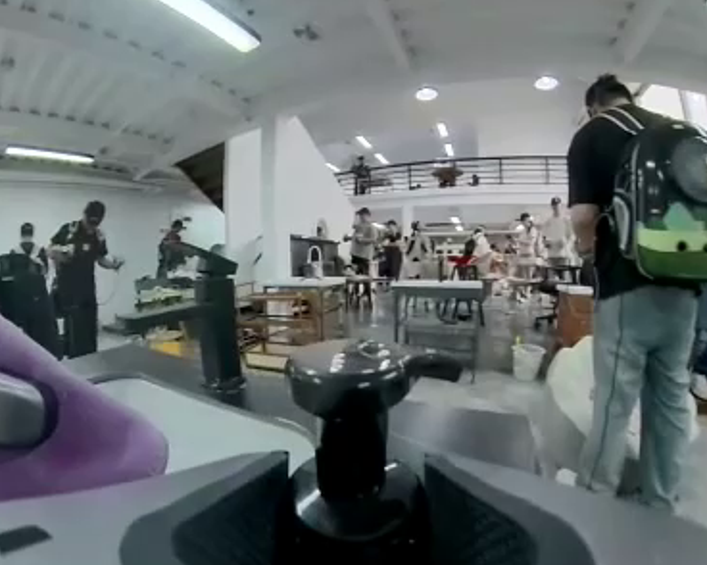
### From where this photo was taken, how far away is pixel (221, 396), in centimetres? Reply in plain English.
Pixel (221, 396) sits about 35 centimeters away.

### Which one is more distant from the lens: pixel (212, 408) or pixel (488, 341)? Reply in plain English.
Pixel (488, 341) is the more distant one.

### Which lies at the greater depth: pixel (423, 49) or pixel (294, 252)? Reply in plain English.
Pixel (294, 252) is further.

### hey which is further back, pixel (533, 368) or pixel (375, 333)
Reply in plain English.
My answer is pixel (375, 333).

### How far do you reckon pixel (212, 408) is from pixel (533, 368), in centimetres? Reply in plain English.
Close to 238 centimeters.

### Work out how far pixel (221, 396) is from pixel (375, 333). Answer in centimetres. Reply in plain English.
I get 252 centimeters.

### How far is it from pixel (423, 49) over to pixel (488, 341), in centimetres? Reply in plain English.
Just about 270 centimeters.

